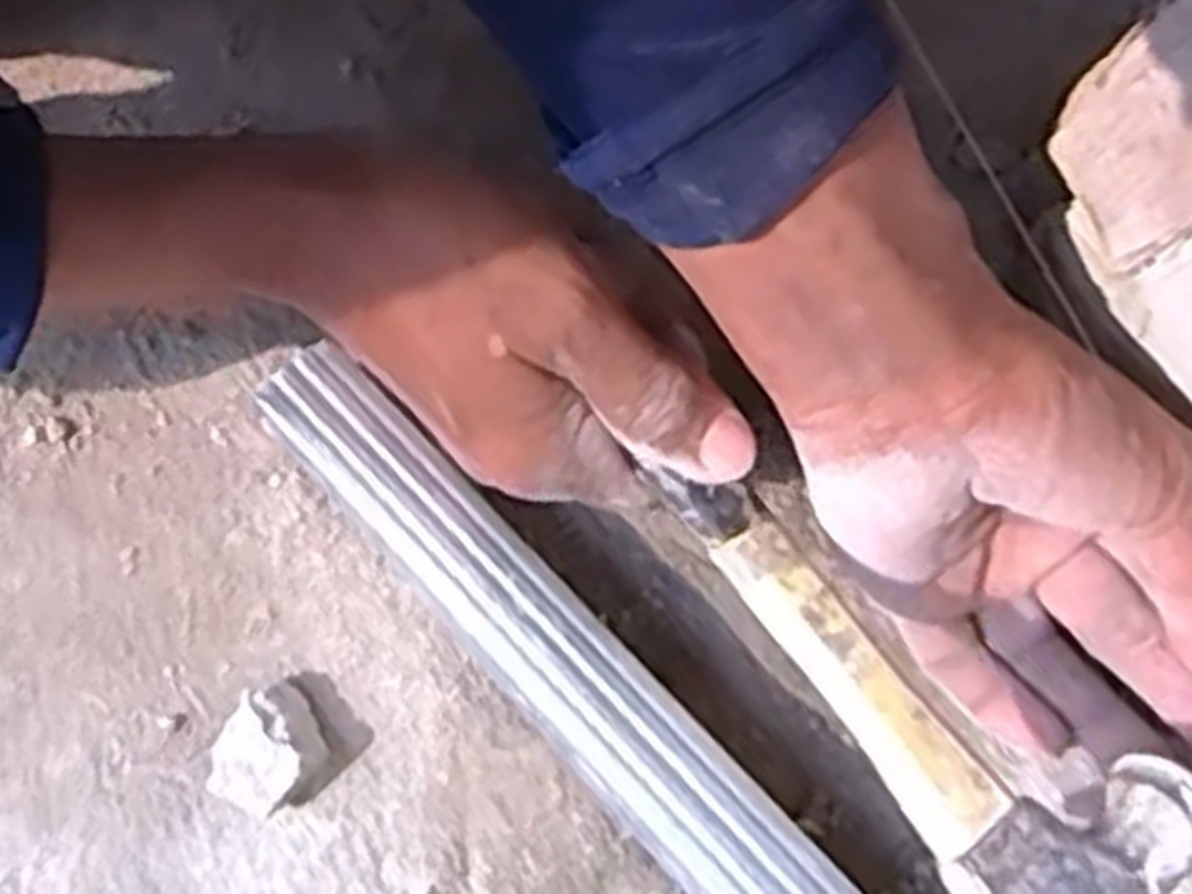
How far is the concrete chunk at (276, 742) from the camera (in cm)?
40.5
